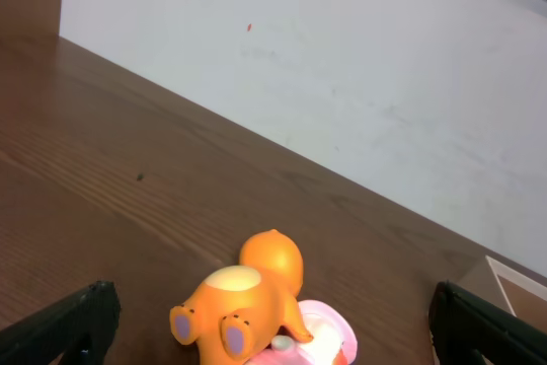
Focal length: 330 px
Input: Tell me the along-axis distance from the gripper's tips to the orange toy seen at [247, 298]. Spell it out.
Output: Ninety millimetres.
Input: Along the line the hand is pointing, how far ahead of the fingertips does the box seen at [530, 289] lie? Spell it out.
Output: One hundred seventy-three millimetres.
